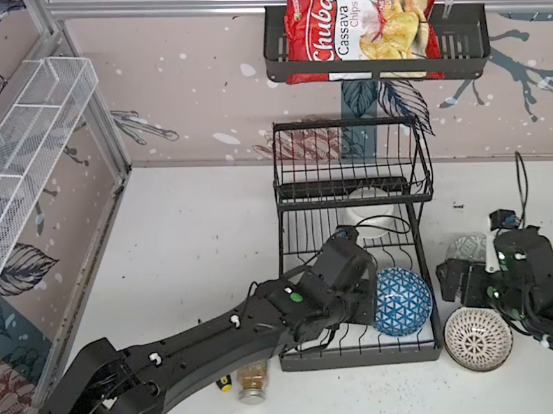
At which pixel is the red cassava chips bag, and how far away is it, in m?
(325, 20), 0.888 m
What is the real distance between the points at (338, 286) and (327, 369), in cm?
29.7
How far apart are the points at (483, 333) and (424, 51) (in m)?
0.52
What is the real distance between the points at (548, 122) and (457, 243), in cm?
44.0
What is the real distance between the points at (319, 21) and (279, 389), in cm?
64.6
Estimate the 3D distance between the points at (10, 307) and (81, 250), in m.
0.26
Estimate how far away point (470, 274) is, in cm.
73.4
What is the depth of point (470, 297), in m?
0.74
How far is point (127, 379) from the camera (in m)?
0.46
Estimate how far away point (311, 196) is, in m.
1.13
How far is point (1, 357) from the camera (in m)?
0.85
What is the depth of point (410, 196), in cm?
83.8
